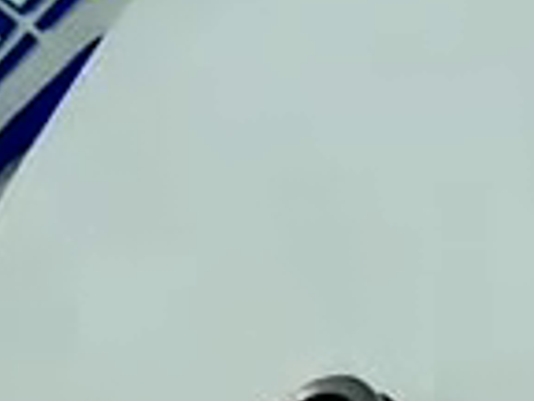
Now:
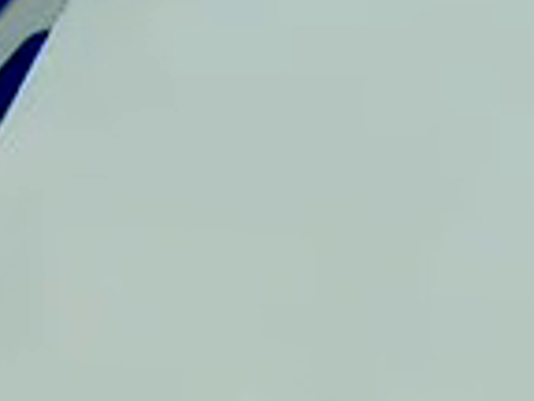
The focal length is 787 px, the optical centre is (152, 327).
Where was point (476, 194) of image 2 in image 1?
out of view
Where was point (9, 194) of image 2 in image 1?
[59, 174]
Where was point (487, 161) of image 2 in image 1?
out of view
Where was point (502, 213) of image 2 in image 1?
out of view
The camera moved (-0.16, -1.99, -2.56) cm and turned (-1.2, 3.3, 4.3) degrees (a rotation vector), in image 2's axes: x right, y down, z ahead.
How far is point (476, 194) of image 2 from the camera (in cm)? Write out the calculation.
In image 1: out of view, so can't triangulate
Depth by eye ≈ 21.8 cm
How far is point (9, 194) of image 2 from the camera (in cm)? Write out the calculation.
In image 1: (59, 174)
Lens distortion: small
Corrected for the turn = (59, 174) rotated by (1.2, -3.3, -4.3) degrees = (0, 165)
Disparity in y = 165 − 194 = -29 px
Pixels from centre = 165 − 327 = -162 px
Depth = (focal length × move down − pixels from centre × move ahead) ÷ disparity = (787 × (-1.99) − (-162) × (-2.56)) ÷ (-29) = (-1566.13 − 414.72) ÷ (-29) = -1980.85 ÷ (-29) = 68.3 cm
